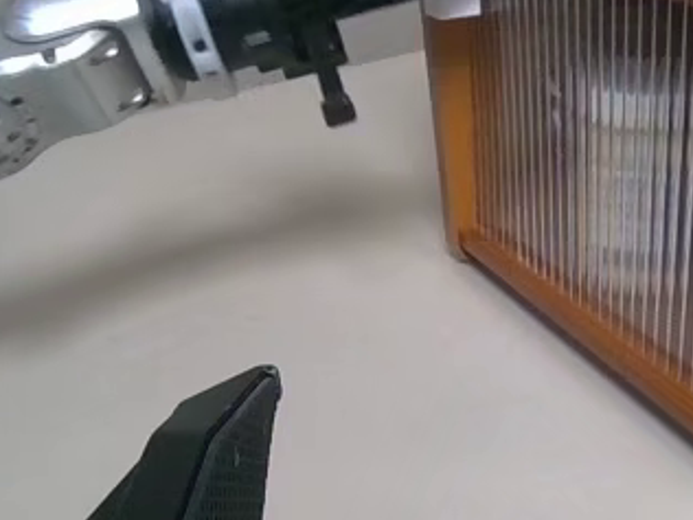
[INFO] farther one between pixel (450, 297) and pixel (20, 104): Pixel (450, 297).
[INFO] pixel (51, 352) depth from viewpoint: 437 mm.
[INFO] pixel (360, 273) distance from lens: 460 mm.
